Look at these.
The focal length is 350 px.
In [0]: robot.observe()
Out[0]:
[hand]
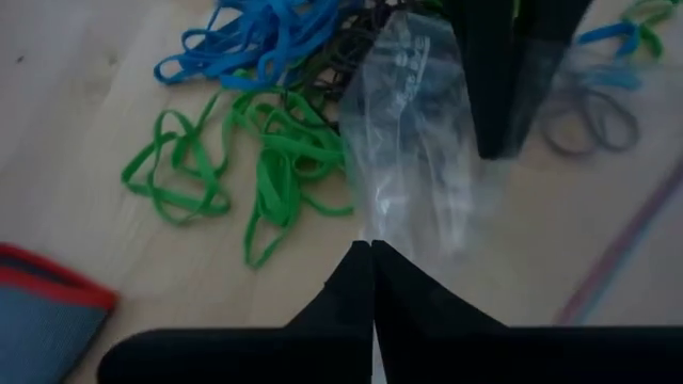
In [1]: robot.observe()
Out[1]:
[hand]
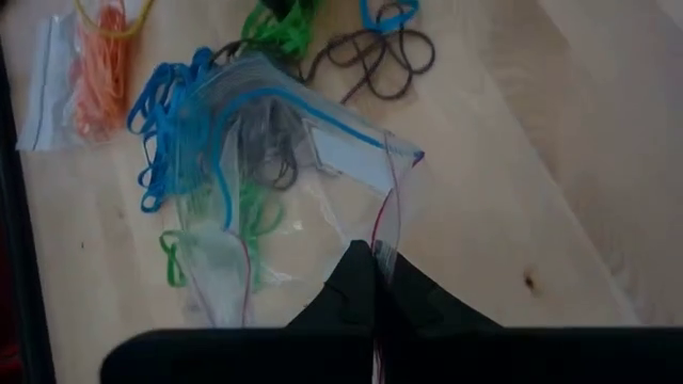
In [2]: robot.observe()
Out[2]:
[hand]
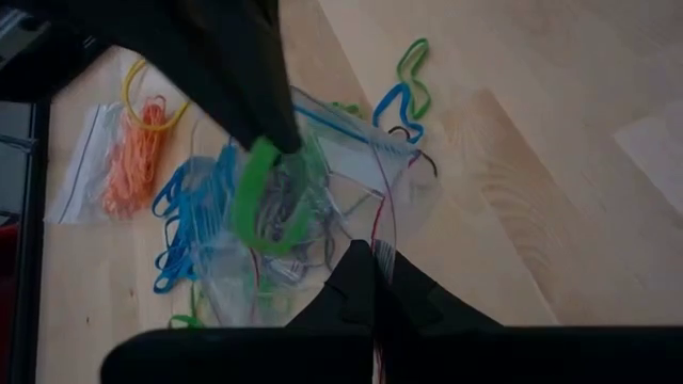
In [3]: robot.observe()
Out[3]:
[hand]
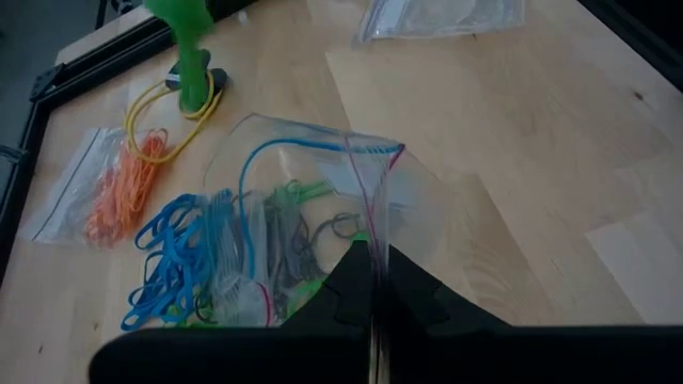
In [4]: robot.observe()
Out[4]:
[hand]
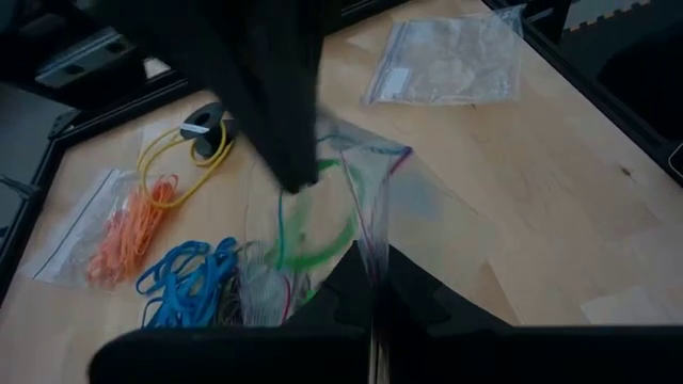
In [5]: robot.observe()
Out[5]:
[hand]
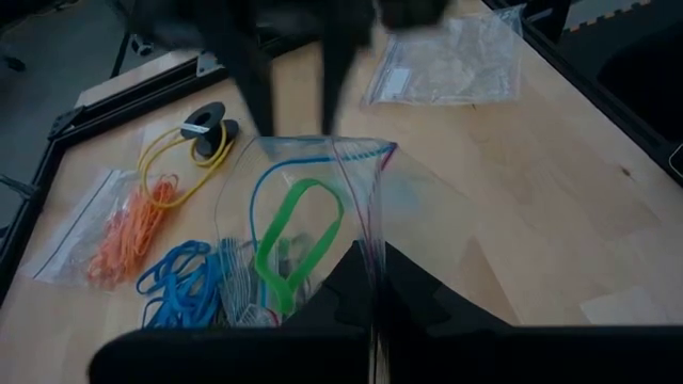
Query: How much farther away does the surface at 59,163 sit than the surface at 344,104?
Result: 131 mm
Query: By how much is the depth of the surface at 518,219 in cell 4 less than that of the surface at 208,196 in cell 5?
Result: 130 mm
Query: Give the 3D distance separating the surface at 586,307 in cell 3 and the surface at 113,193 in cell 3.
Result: 463 mm
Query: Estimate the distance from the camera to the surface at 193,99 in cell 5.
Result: 562 mm
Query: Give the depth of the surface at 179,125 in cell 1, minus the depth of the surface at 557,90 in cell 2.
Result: 50 mm
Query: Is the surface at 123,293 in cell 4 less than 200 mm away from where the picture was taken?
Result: nope
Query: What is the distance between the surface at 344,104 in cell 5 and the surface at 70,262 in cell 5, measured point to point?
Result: 387 mm
